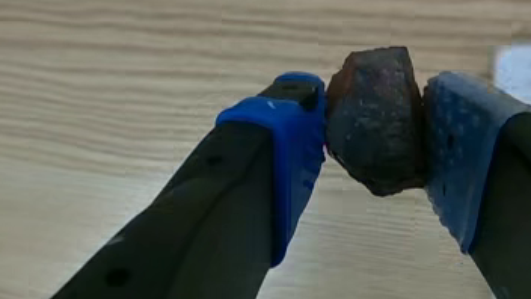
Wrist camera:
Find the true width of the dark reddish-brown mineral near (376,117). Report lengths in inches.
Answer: 0.8 in
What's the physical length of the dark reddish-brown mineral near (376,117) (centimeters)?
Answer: 3.3 cm
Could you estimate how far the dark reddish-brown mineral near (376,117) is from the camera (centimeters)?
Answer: 13.1 cm
